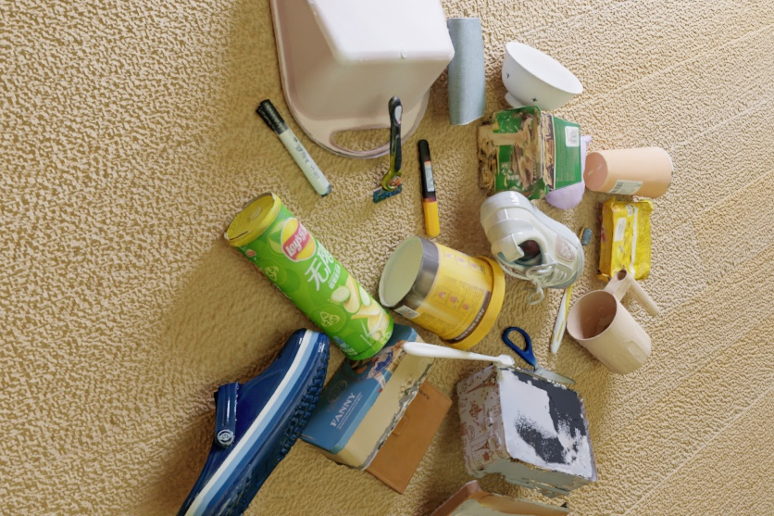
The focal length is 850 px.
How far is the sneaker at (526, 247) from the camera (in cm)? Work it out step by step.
Opposite edges: (491, 195), (567, 287)
Actual size across the view ≈ 15.4 cm
Apparent size = √((567 - 491)² + (287 - 195)²) = 119 px
Depth = focal length × actual size / apparent size = 850 × 15.4 / 119 = 110.0 cm
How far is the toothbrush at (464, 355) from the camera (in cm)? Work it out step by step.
Opposite edges: (401, 346), (514, 361)
Actual size across the view ≈ 13.5 cm
Apparent size = √((514 - 401)² + (361 - 346)²) = 114 px
Depth = focal length × actual size / apparent size = 850 × 13.5 / 114 = 100.7 cm
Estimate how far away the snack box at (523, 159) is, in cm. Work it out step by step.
Opposite edges: (477, 152), (582, 152)
Actual size across the view ≈ 13.9 cm
Apparent size = 582 - 477 = 105 px
Depth = focal length × actual size / apparent size = 850 × 13.9 / 105 = 112.5 cm
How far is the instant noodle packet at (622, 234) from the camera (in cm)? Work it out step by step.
Opposite edges: (613, 198), (610, 278)
Actual size across the view ≈ 12.1 cm
Apparent size = √((613 - 610)² + (278 - 198)²) = 80 px
Depth = focal length × actual size / apparent size = 850 × 12.1 / 80 = 128.6 cm
